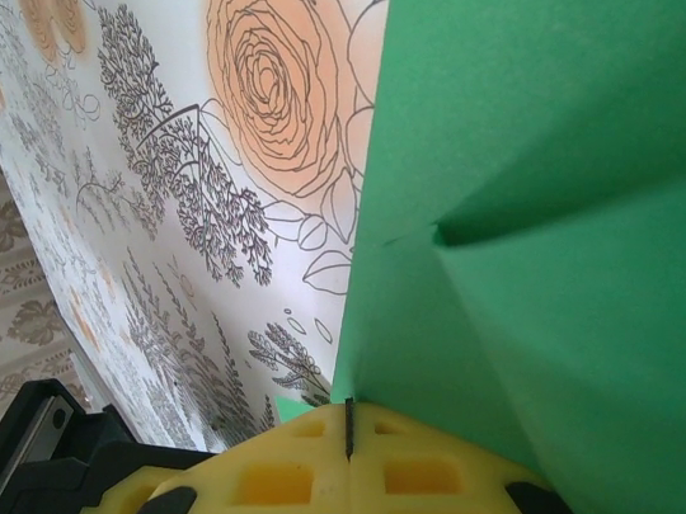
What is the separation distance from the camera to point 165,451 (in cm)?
14.3

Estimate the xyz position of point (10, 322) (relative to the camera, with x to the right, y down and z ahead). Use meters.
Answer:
(-0.419, 0.083, 0.623)

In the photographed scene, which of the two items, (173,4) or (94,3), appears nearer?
(173,4)

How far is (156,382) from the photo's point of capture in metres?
0.26

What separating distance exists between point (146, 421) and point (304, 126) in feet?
1.09

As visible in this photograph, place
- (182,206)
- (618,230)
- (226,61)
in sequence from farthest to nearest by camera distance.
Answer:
(182,206)
(226,61)
(618,230)

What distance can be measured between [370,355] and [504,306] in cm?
3.3

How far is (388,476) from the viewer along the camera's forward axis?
0.229 ft

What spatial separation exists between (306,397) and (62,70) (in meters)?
0.14

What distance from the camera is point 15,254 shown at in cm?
60.0

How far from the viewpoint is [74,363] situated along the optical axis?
68.2 cm

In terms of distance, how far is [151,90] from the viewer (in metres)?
0.12

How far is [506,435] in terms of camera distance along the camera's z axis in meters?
0.07

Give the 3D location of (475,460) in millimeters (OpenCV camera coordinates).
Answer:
(18, 28, 69)

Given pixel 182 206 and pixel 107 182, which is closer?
pixel 182 206

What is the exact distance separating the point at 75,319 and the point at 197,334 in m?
0.36

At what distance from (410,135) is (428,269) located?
0.059 ft

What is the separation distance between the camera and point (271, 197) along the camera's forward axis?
92 millimetres

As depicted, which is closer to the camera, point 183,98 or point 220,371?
point 183,98

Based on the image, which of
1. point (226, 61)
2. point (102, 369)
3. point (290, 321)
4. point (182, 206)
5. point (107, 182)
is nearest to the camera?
point (226, 61)

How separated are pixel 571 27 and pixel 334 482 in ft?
0.19

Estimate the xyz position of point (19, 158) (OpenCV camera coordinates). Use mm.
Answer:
(-230, -70, 348)

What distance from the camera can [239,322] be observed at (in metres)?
0.13
